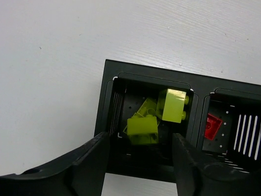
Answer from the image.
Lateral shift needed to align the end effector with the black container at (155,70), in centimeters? Right by 1.3 centimeters.
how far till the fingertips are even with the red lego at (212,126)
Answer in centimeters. 8.1 centimeters.
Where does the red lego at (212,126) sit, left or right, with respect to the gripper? Right.
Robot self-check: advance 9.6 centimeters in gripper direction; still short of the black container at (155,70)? No.
